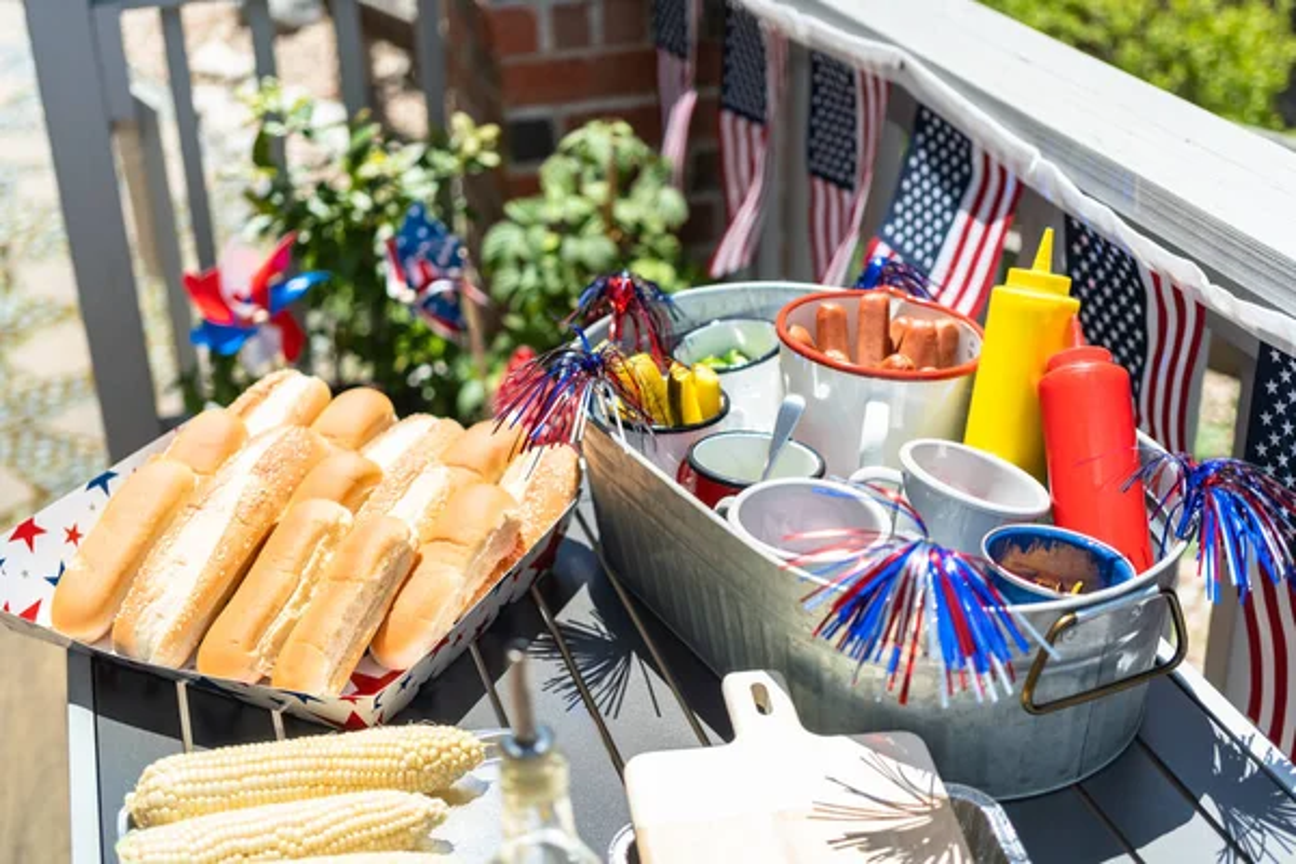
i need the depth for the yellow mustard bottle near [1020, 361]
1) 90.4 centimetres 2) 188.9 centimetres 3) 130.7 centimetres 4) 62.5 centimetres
3
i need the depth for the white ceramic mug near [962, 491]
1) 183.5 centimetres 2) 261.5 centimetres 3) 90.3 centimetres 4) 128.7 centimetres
4
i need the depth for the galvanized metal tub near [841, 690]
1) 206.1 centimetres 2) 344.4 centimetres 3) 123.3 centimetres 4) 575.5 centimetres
3
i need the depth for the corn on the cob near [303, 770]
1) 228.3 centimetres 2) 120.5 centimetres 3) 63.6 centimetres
2
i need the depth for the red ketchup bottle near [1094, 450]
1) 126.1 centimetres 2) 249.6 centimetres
1
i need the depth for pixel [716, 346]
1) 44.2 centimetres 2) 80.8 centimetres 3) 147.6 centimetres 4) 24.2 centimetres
3
